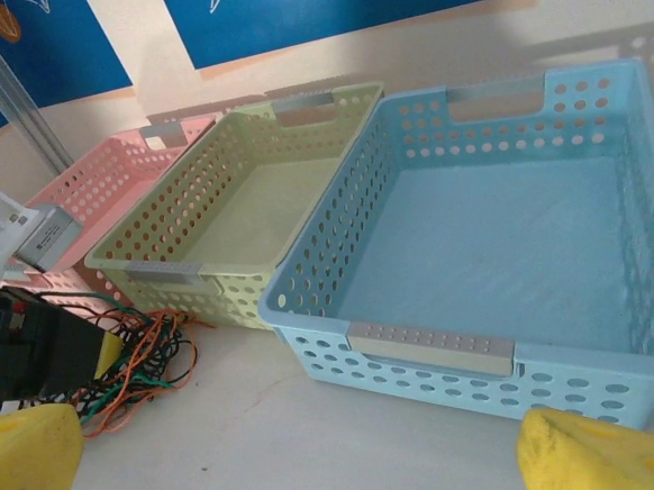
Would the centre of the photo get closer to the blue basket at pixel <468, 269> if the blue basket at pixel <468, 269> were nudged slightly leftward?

yes

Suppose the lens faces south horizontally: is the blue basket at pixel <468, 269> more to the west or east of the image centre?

west

